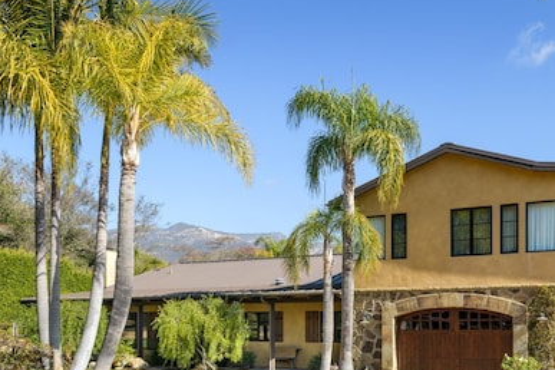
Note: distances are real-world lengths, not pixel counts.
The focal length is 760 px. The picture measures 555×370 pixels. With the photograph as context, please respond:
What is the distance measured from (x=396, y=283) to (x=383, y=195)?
2.93m

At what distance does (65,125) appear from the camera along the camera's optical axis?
15.2 m

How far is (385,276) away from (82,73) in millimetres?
12495

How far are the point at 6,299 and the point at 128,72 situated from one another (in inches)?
746

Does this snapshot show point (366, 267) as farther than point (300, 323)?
No

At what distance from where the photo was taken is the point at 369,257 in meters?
22.7

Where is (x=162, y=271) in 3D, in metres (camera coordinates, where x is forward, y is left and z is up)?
(34.46, 5.11, -3.90)

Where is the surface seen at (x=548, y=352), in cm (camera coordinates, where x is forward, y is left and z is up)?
(2035, -749, -462)

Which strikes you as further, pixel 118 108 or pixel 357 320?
pixel 357 320

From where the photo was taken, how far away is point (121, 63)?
1511 cm

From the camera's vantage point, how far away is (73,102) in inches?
620

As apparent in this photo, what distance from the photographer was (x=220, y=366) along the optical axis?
1126 inches

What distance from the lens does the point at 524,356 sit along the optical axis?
68.1 feet

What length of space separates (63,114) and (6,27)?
2522 mm

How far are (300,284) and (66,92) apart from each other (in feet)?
43.8

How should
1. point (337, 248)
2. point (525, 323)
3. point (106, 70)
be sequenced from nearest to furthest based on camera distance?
point (106, 70) → point (525, 323) → point (337, 248)

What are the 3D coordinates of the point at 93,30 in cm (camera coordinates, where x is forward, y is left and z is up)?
(1550, 362, 305)

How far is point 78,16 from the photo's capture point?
1681 cm

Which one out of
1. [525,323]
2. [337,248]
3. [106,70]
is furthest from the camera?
[337,248]

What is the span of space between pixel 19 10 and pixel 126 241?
5.42 m

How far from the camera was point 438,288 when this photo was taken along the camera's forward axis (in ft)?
74.8

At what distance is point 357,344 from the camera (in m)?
24.5

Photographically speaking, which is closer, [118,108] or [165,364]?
[118,108]
